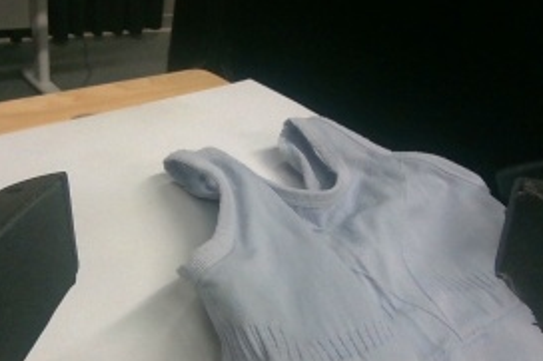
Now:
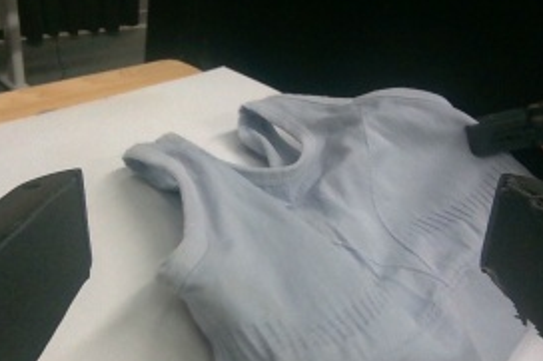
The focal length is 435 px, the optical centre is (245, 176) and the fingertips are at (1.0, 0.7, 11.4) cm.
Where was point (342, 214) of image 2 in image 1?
[368, 245]
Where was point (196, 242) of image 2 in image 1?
[221, 245]
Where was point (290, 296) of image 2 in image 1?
[297, 309]
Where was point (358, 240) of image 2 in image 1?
[379, 272]
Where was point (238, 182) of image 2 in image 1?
[272, 199]
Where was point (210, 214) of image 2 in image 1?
[241, 223]
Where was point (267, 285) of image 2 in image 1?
[278, 295]
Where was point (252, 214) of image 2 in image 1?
[279, 230]
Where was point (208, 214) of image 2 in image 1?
[239, 223]
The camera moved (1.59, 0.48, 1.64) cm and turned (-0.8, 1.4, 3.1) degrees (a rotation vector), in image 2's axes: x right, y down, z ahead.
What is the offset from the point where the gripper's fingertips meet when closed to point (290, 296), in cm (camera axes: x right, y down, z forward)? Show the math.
Same point in image 1: (297, 309)
Lens distortion: small
Without the rotation = (297, 309) rotated by (0.8, -1.4, -3.1) degrees = (293, 299)
Disparity in x = 293 - 290 = 3 px, too small to triangulate
Depth by eye: about 23.1 cm
Right of the camera = (x - centre x) * depth / focal length = (290 - 245) * 23.1 / 435 = 2.4 cm
Down from the camera = (y - centre y) * depth / focal length = (296 - 176) * 23.1 / 435 = 6.4 cm
From the fingertips = (right, down, depth) - fingertips = (2.4, 6.4, 23.1) - (1.0, 0.7, 11.4) = (1.4, 5.7, 11.7) cm
Would closing now pinch that exact spot? no
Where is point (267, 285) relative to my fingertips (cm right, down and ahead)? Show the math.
Same point in image 1: (278, 295)
Lens distortion: small
Without the rotation = (278, 295) rotated by (0.8, -1.4, -3.1) degrees = (273, 287)
Disparity in x = 273 - 267 = 6 px, too small to triangulate
Depth by eye: about 23.3 cm
Right of the camera = (x - centre x) * depth / focal length = (267 - 245) * 23.3 / 435 = 1.2 cm
Down from the camera = (y - centre y) * depth / focal length = (285 - 176) * 23.3 / 435 = 5.8 cm
From the fingertips = (right, down, depth) - fingertips = (1.2, 5.8, 23.3) - (1.0, 0.7, 11.4) = (0.2, 5.1, 11.9) cm
Would closing now pinch that exact spot? no
